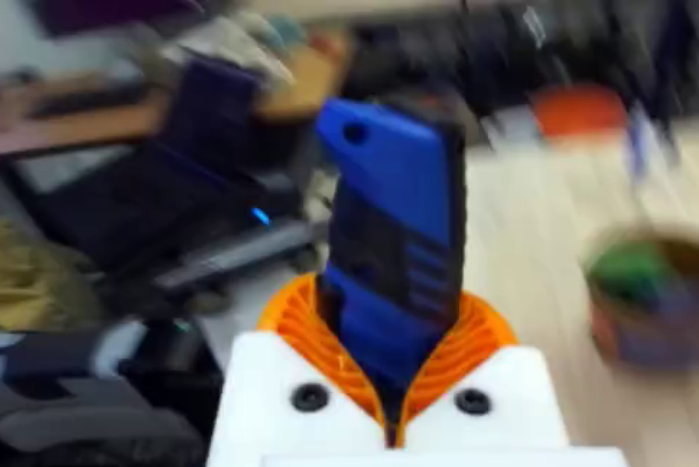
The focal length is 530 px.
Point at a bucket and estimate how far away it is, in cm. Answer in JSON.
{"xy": [653, 330], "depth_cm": 48.0}
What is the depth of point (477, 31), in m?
3.246
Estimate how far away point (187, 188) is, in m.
0.913
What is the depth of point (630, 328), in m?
0.493
